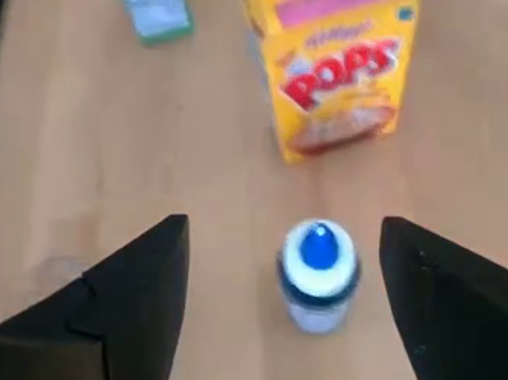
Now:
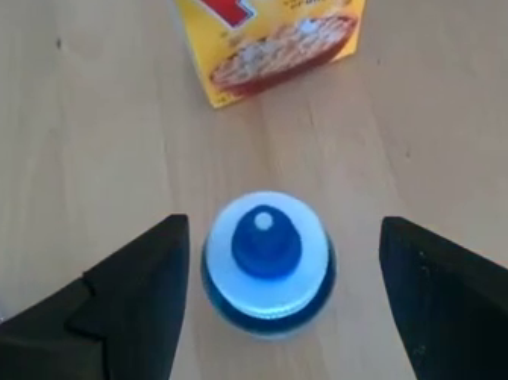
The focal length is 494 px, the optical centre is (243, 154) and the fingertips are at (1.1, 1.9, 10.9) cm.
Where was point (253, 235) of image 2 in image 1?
[314, 239]
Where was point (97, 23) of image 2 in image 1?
[205, 94]
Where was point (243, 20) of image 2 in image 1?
[314, 107]
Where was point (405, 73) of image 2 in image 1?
[431, 150]
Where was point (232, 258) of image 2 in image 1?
[299, 253]
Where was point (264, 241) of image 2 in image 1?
[320, 244]
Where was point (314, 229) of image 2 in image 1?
[348, 244]
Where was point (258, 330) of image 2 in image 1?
[307, 305]
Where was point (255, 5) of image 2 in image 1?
[323, 98]
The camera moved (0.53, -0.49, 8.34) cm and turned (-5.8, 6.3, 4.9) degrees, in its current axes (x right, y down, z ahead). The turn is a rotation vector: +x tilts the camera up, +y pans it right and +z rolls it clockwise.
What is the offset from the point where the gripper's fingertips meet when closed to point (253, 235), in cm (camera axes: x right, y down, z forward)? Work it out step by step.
In image 1: (314, 239)
Lens distortion: small
With the camera's turn undone = (314, 239) rotated by (5.8, -6.3, -4.9) degrees = (263, 184)
Shift in y = 184 - 235 = -51 px
Pixels from centre = 184 - 154 = 30 px
Depth = (focal length × move down - pixels from centre × move ahead) / shift = (494 × (-0.49) - 30 × 8.34) / (-51) = (-242.06 - 250.2) / (-51) = -492.26 / (-51) = 9.7 cm
Right of the camera = (x - centre x) × depth / focal length = (253 - 243) × 9.7 / 494 = 0.2 cm
Down from the camera = (y - centre y) × depth / focal length = (235 - 154) × 9.7 / 494 = 1.6 cm
Offset = (right, down, depth) - fingertips = (0.2, 1.6, 9.7) - (1.1, 1.9, 10.9) = (-0.9, -0.3, -1.2) cm
Would the fingertips close on that exact spot? yes
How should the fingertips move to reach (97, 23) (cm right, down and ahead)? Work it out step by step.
In image 1: (205, 94)
Lens distortion: small
With the camera's turn undone = (205, 94) rotated by (5.8, -6.3, -4.9) degrees = (141, 47)
Shift in x = 141 - 97 = 44 px
Pixels from centre = 141 - 243 = -102 px
Depth = (focal length × move right - pixels from centre × move ahead) / shift = (494 × 0.53 - (-102) × 8.34) / 44 = (261.82 - (-850.68)) / 44 = 1112.5 / 44 = 25.3 cm
Right of the camera = (x - centre x) × depth / focal length = (97 - 243) × 25.3 / 494 = -7.5 cm
Down from the camera = (y - centre y) × depth / focal length = (23 - 154) × 25.3 / 494 = -6.7 cm
Offset = (right, down, depth) - fingertips = (-7.5, -6.7, 25.3) - (1.1, 1.9, 10.9) = (-8.6, -8.6, 14.4) cm
Would the fingertips close on that exact spot? no
